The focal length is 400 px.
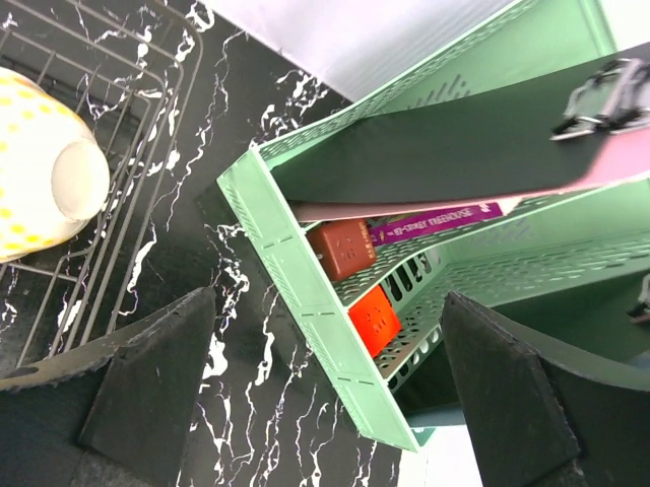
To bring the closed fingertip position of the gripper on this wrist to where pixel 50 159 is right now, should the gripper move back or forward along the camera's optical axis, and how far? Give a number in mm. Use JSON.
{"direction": "forward", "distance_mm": 76}

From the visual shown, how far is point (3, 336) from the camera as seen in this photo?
0.289 meters

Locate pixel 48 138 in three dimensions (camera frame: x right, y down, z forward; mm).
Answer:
(-161, -63, 226)

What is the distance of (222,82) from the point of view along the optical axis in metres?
0.424

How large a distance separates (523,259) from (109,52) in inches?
19.35

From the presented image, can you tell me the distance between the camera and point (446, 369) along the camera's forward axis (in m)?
0.406

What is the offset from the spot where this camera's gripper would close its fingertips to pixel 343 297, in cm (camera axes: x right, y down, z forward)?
(1.6, 2.9, 23.5)

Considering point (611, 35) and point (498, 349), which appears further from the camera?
point (611, 35)

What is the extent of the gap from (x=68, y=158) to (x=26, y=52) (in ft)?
0.562

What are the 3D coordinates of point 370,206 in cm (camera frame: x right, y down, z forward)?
(3.0, -3.0, 29.3)

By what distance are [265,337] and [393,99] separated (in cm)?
32.6

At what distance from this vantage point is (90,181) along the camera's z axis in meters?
0.254

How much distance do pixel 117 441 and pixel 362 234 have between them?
1.135ft

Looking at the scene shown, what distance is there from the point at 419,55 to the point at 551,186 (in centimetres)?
30.5

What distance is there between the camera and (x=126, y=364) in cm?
8.7

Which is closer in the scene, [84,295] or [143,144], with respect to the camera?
[84,295]

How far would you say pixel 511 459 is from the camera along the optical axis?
3.65 inches

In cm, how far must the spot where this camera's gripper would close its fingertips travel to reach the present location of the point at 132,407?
7.5

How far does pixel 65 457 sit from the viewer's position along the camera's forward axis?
6.7cm

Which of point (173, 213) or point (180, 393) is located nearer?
point (180, 393)

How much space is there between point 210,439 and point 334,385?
0.457 feet

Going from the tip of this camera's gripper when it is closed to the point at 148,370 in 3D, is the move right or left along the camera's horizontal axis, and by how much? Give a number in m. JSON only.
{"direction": "left", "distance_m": 0.043}

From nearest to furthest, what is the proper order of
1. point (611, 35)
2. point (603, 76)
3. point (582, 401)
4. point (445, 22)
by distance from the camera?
point (582, 401)
point (603, 76)
point (611, 35)
point (445, 22)

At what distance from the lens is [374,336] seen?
1.321 ft

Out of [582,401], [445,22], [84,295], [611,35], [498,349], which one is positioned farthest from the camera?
[445,22]

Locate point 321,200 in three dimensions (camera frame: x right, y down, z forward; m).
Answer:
(-0.006, -0.039, 0.330)

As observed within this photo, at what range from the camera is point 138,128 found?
0.360m
